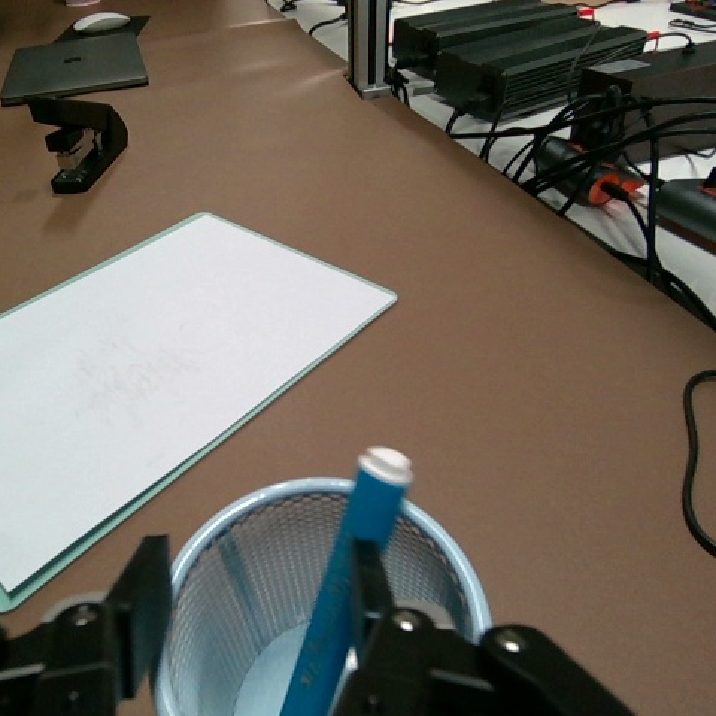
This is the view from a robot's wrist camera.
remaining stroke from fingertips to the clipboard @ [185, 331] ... 0.244 metres.
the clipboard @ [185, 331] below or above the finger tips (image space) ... Above.
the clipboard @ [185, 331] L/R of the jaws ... Left.
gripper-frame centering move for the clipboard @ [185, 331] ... 0.066 metres left, then 0.052 metres up.
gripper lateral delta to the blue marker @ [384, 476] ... 0.033 metres right.
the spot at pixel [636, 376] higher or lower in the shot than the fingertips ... Higher.
